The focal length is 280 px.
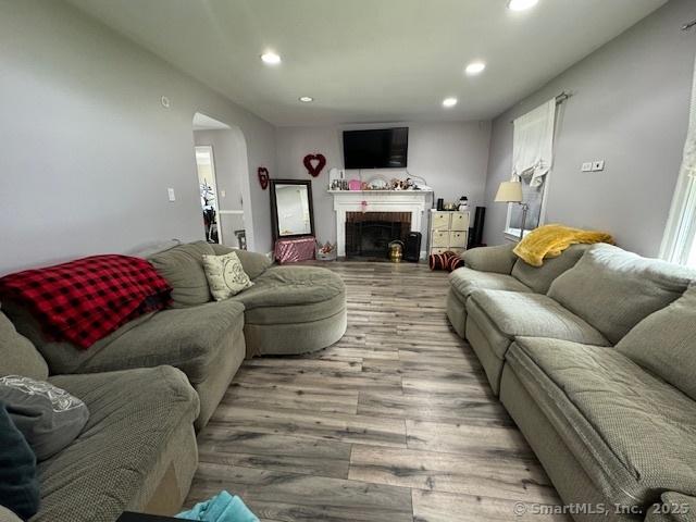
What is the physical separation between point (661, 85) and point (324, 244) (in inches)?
182

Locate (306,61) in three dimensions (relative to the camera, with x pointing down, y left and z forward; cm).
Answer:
(-181, 38, 252)

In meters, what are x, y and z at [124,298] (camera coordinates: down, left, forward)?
(0.22, 1.31, 1.63)

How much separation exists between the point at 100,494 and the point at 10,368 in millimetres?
724

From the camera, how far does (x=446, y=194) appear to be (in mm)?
5176

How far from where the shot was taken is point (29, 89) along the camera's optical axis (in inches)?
60.3

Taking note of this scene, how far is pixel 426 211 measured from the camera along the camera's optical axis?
17.2ft

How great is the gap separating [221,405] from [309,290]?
3.07 ft

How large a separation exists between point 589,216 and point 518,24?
168cm

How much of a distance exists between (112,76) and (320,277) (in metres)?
2.14

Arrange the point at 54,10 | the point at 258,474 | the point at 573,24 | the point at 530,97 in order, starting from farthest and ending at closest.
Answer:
the point at 530,97 → the point at 573,24 → the point at 54,10 → the point at 258,474

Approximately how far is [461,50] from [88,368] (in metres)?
3.34

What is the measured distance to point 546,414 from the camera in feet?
4.00

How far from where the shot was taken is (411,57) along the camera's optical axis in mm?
2459

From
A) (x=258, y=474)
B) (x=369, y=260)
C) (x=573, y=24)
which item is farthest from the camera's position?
(x=369, y=260)

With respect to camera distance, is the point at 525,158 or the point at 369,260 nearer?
the point at 525,158

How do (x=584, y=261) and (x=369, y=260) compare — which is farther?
(x=369, y=260)

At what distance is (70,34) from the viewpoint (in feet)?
5.69

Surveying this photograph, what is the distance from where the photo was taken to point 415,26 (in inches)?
78.5

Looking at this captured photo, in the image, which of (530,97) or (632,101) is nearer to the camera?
(632,101)

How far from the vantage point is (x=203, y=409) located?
58.6 inches

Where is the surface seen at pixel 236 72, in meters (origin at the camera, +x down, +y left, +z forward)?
(-1.86, 1.10, 2.74)

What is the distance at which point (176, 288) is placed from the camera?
79.0 inches
